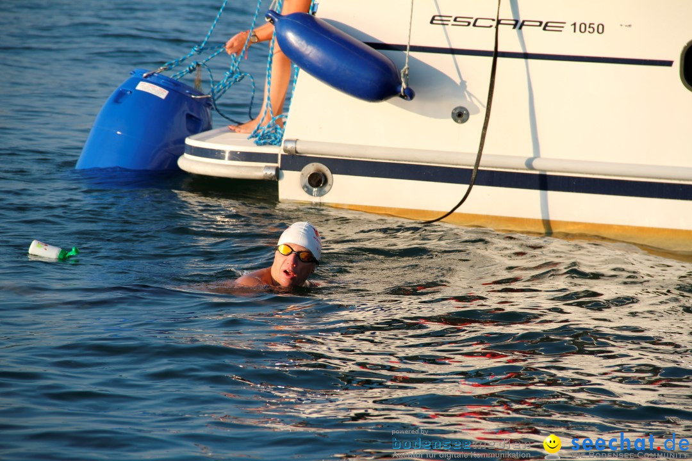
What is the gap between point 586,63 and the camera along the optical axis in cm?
1279

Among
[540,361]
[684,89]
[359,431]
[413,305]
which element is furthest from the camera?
[684,89]

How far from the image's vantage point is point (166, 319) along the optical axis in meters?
9.81

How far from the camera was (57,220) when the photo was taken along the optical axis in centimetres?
1373

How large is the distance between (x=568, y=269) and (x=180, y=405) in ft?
16.4

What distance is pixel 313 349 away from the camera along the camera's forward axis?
9.09 meters

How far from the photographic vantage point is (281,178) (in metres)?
14.1

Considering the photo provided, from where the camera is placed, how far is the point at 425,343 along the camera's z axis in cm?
943

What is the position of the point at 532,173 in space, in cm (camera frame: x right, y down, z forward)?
(154, -48, 1317)

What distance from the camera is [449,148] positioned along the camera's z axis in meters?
13.3

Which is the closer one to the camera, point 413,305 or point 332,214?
point 413,305

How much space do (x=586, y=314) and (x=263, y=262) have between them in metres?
3.08

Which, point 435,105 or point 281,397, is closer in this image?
point 281,397

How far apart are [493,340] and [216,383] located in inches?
80.6

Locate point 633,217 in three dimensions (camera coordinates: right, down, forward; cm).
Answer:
(237, -11, 1307)

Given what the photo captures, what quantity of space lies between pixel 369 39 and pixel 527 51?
135cm

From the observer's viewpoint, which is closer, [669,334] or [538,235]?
[669,334]

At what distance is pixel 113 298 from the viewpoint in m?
10.4

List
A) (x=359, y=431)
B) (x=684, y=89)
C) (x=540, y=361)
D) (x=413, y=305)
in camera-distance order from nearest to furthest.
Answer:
(x=359, y=431)
(x=540, y=361)
(x=413, y=305)
(x=684, y=89)

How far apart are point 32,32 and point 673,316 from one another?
23.6m

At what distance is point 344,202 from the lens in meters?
14.1

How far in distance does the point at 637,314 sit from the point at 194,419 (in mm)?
3923

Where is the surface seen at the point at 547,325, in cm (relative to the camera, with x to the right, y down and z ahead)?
(127, 60, 998)
